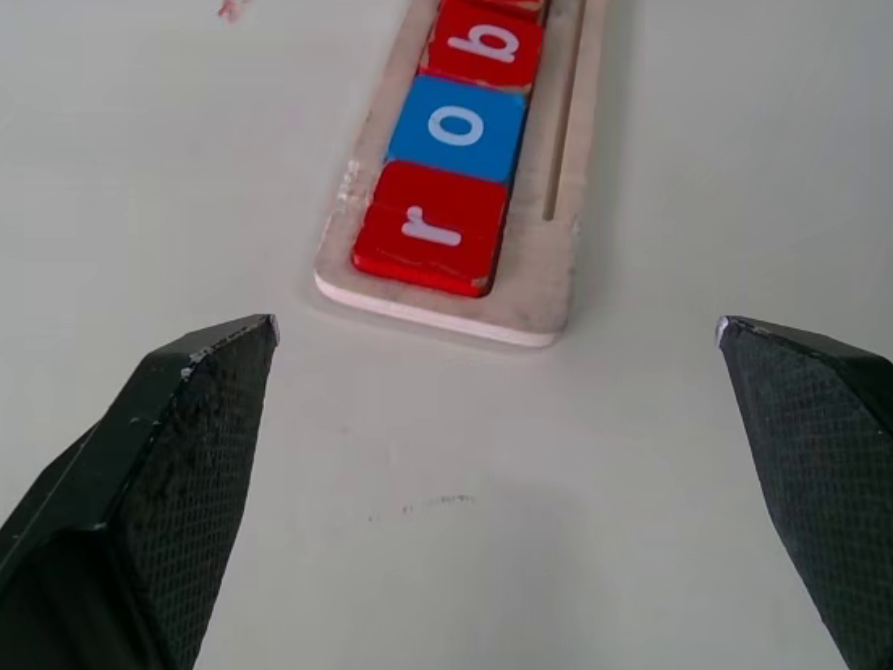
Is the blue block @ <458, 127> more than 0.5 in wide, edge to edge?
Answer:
Yes
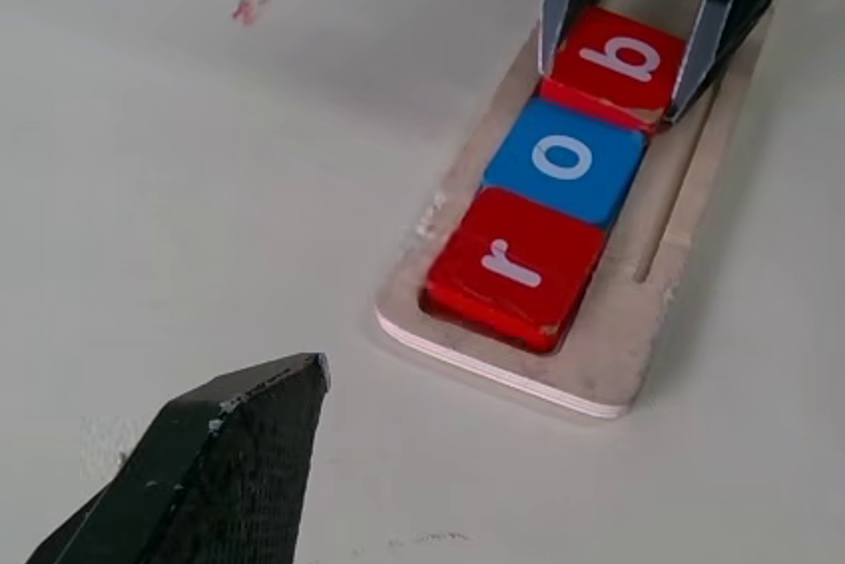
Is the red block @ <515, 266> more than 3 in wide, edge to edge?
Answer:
No
